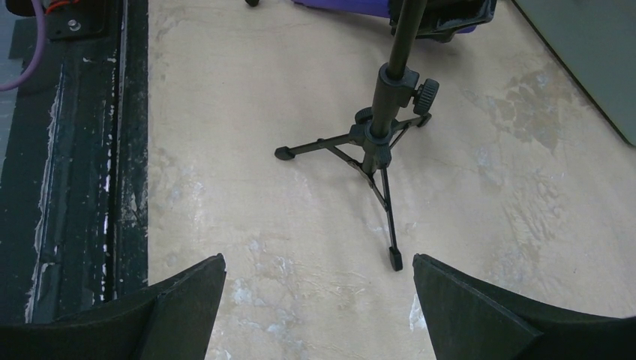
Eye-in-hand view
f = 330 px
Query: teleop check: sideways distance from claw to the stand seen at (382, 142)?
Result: 48 mm to the right
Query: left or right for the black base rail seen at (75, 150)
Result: left
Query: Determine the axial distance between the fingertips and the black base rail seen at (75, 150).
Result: about 209 mm
